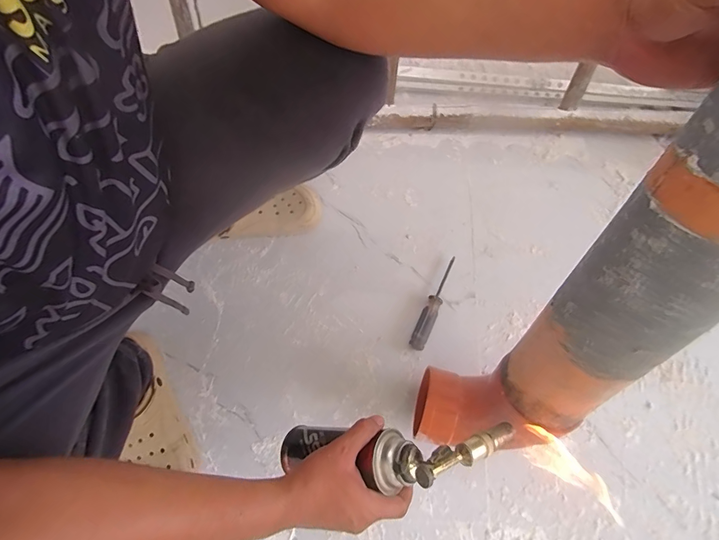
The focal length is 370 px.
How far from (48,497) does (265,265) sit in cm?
49.2

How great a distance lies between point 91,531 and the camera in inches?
10.20

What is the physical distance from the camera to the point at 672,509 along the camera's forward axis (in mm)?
608

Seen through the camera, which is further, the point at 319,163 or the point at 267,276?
the point at 267,276

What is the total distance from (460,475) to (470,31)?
25.14 inches

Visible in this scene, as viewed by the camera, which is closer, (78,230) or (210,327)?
(78,230)

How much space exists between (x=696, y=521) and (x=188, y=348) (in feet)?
3.003

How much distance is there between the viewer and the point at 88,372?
1.361ft

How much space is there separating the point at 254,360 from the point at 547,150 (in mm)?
761

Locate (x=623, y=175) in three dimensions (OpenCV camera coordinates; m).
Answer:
(0.571, -0.204, 0.793)

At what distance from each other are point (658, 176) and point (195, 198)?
1.391 ft

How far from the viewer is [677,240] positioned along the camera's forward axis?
258 millimetres

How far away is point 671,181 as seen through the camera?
0.840 ft

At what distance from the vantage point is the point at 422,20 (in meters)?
0.293

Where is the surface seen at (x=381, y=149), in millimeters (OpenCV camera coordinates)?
(49, -266, 807)

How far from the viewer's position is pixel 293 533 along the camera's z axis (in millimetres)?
590

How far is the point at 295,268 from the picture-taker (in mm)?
719

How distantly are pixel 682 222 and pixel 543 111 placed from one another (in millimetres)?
627

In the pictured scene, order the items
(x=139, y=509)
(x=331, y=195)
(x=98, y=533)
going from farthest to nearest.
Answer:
(x=331, y=195) > (x=139, y=509) > (x=98, y=533)

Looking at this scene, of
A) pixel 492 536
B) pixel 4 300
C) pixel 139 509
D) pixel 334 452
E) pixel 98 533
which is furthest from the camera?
pixel 492 536

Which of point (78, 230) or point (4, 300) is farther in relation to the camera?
point (78, 230)

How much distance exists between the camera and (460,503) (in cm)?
60.9

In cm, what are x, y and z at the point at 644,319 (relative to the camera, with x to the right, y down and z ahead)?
(23.3, 4.1, 29.9)
